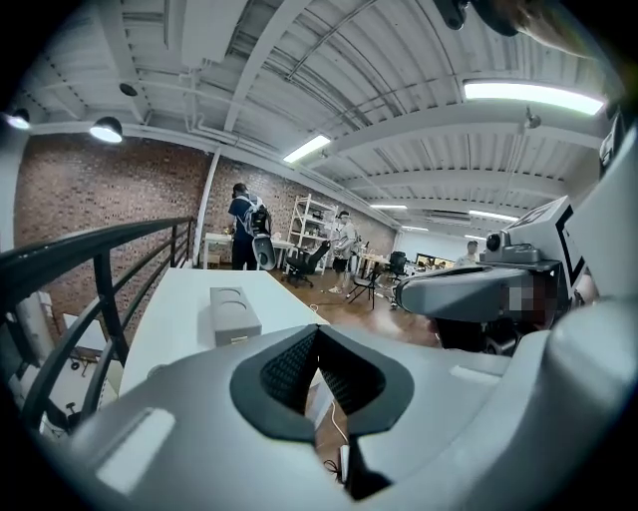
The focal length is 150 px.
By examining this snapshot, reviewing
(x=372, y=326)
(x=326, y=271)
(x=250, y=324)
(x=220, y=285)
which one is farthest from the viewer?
(x=326, y=271)

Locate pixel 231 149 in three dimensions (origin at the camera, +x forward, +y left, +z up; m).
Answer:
(2.634, 1.893, 2.281)

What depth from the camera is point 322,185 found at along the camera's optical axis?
4230 millimetres

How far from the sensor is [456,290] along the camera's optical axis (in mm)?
81

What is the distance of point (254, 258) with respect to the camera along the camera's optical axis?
6.395 feet

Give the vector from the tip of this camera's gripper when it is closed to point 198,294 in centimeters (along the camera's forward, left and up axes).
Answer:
(38.5, 48.2, -11.1)

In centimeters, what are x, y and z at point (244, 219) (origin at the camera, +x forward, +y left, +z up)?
(173.4, 91.4, 42.7)

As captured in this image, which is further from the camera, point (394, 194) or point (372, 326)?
point (394, 194)

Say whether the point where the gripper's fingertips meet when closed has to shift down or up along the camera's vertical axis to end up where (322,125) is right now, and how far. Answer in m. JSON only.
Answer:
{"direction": "up", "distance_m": 2.297}

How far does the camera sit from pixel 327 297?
2679 millimetres

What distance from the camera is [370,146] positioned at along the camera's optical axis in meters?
2.04

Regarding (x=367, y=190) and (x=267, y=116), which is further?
(x=367, y=190)

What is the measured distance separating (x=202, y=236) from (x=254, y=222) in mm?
1867

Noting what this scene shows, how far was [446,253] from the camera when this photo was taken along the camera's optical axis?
4.48 metres

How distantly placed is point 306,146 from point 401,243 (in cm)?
525.3

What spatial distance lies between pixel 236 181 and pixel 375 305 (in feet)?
12.87

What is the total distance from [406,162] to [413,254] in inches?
150.89

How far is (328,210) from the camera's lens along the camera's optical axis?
4191 millimetres

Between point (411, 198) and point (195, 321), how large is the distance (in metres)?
5.62

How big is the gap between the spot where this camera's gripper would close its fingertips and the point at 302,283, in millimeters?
3064

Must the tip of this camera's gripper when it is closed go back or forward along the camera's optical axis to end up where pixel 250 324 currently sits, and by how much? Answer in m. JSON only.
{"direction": "forward", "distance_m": 0.225}

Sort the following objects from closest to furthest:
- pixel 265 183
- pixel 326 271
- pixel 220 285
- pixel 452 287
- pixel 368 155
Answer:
pixel 452 287 → pixel 220 285 → pixel 368 155 → pixel 265 183 → pixel 326 271

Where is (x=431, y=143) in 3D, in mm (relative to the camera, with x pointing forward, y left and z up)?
(1811, -1865, 1829)

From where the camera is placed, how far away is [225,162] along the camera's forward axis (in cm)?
267.0

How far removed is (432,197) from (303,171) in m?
3.83

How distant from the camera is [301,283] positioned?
10.142ft
